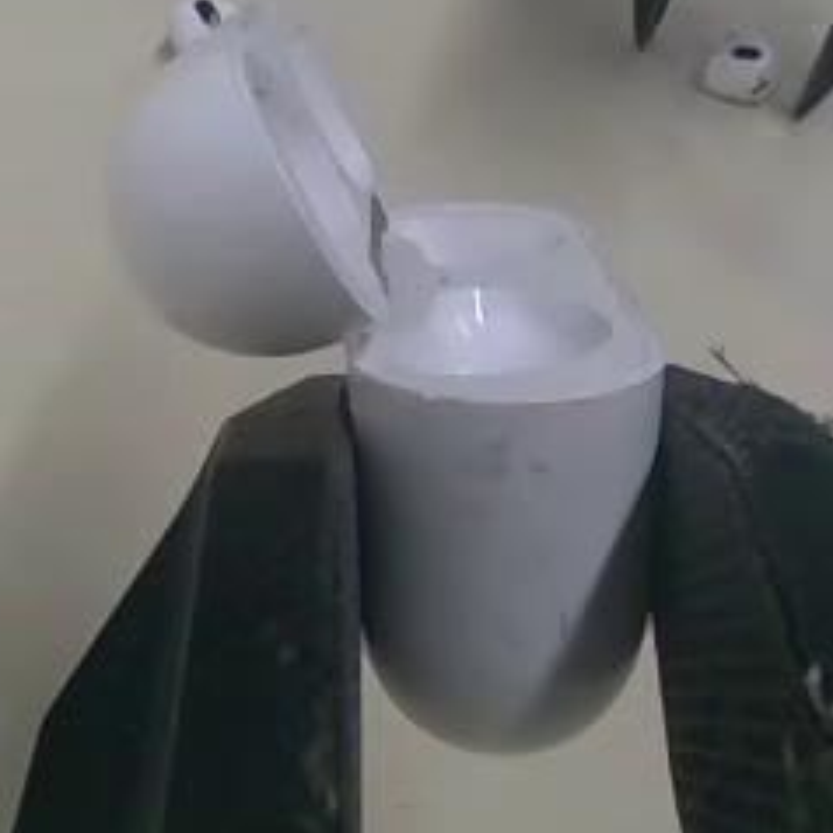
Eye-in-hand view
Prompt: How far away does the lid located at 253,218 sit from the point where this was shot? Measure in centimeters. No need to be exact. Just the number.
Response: 8

